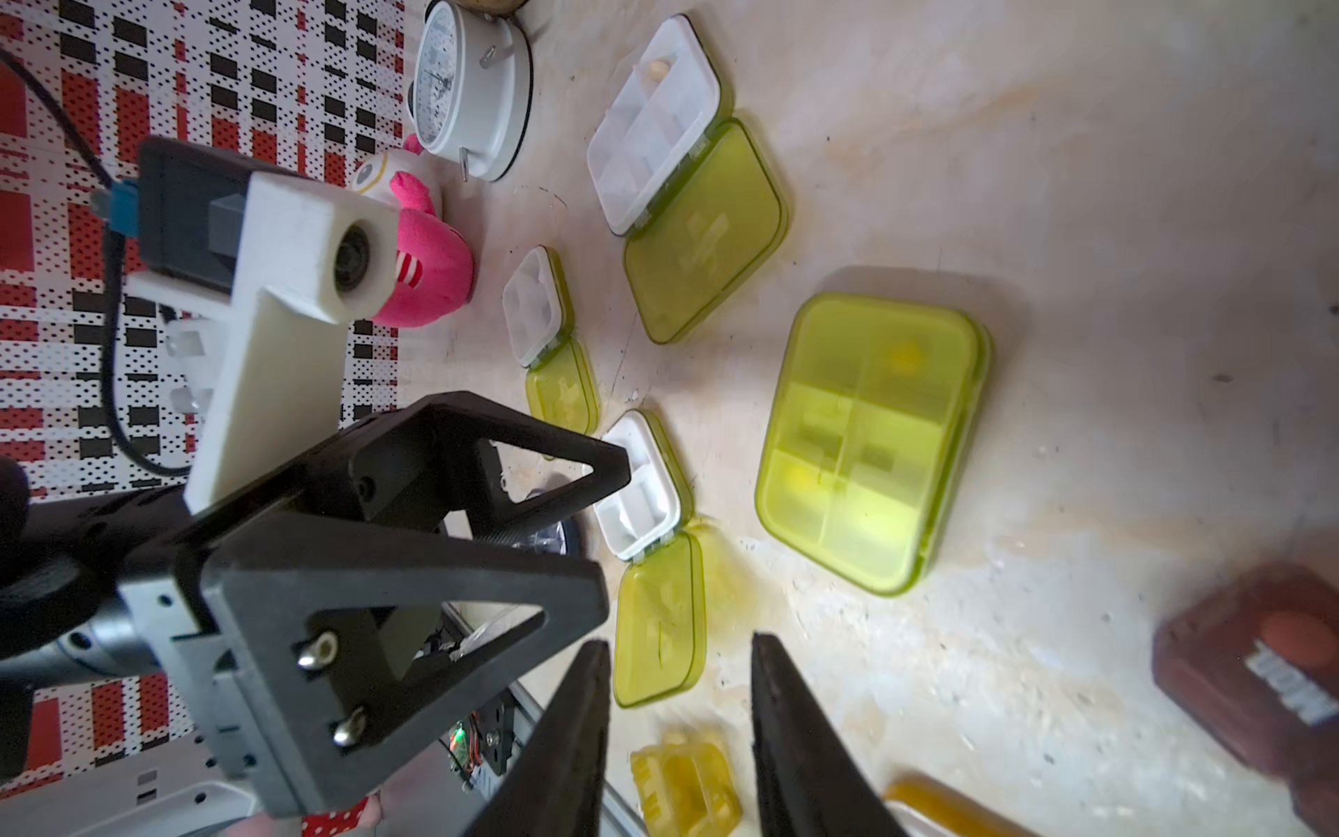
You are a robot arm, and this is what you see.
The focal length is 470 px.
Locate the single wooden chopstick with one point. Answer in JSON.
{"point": null}

